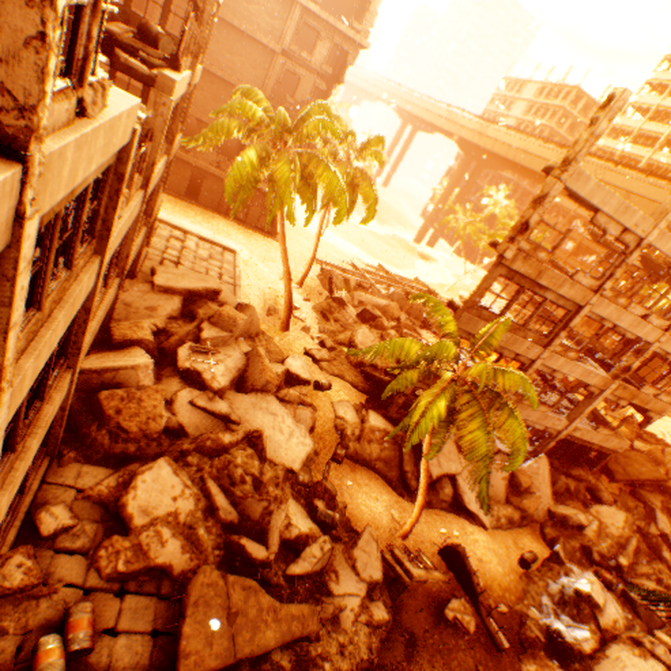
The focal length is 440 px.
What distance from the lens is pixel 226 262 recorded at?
2821cm

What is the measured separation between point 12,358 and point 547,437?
24.7 metres

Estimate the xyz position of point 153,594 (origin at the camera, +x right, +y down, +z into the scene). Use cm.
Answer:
(-443, 628, 1002)

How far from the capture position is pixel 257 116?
67.3 ft

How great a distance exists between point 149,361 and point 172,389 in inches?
72.5

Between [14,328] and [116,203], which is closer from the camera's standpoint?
[14,328]

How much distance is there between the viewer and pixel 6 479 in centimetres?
717

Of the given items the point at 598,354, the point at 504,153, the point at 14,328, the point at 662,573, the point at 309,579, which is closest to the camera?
the point at 14,328

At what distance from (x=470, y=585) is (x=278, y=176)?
19034 mm

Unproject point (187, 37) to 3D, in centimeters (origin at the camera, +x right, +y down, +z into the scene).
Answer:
(-420, -835, 1293)

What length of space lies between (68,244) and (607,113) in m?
16.1

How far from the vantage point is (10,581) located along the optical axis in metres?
8.63

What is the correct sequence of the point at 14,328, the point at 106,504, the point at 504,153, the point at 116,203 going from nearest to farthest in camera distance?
the point at 14,328, the point at 116,203, the point at 106,504, the point at 504,153

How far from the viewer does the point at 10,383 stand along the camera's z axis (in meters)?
4.77

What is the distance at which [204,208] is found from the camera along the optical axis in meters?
36.0

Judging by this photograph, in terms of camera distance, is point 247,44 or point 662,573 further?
point 247,44

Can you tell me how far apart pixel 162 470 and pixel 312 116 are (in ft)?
60.1

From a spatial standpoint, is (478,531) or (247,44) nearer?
(478,531)

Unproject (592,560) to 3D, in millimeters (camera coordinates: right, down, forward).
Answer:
(11793, 10346, 19437)

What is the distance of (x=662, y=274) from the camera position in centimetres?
2760

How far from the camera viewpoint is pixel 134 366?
1249 centimetres

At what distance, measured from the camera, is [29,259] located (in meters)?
4.12

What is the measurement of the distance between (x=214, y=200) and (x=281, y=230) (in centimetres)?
1550
